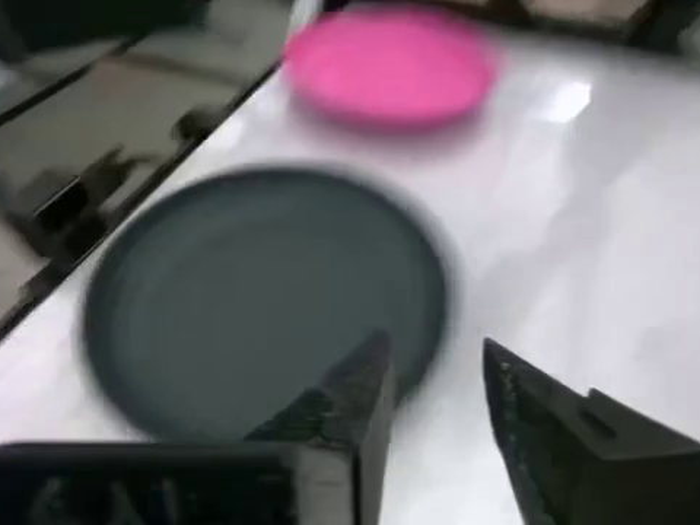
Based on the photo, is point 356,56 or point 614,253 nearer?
point 614,253

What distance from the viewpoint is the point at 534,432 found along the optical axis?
0.240 ft

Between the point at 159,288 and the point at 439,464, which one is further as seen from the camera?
the point at 159,288

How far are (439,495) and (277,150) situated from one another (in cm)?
26.9

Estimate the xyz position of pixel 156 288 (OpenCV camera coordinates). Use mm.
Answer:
(-109, 15, 277)

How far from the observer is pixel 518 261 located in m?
0.295

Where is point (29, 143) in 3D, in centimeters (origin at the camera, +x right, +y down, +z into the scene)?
(-111.7, -41.7, 173.5)

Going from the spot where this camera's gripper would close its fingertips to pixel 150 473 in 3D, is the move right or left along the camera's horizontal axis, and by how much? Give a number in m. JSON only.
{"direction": "left", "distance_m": 0.034}

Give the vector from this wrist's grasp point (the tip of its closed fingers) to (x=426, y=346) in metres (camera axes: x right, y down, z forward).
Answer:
(0.021, 0.024, 0.134)

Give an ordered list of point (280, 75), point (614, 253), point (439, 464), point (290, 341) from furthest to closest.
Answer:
1. point (280, 75)
2. point (614, 253)
3. point (290, 341)
4. point (439, 464)

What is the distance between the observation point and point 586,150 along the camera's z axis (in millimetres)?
365

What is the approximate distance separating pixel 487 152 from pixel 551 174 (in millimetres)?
52

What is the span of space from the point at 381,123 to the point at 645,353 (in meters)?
0.245

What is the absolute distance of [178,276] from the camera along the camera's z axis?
28.4cm

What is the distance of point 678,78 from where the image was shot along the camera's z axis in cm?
43.3

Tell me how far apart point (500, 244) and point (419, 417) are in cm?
13.2

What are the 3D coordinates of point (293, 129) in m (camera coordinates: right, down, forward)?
(-0.045, -0.109, 0.392)

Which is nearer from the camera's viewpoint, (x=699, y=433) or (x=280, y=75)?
(x=699, y=433)

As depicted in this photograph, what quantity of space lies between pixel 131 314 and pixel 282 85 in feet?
0.855

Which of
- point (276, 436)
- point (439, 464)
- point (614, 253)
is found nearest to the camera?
point (276, 436)

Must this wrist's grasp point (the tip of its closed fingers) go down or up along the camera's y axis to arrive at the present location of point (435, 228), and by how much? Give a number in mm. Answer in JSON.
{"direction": "up", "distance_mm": 42}

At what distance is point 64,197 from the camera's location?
0.277 meters

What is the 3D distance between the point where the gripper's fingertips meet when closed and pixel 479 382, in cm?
15.1

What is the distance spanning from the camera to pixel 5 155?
5.566ft

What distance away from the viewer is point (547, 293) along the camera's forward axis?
0.909 feet

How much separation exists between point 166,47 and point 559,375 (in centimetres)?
239.2

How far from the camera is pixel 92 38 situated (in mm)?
2162
